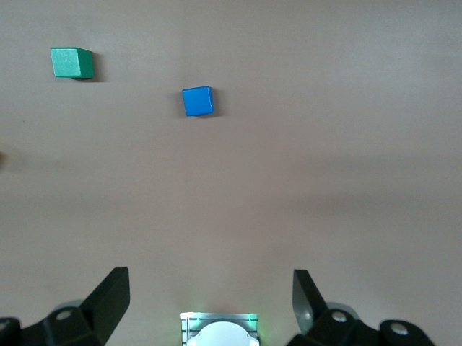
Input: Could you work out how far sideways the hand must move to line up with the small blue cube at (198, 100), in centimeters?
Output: Estimate: 5.0 cm to the left.
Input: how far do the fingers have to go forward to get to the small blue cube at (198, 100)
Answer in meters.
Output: 0.373 m or so.
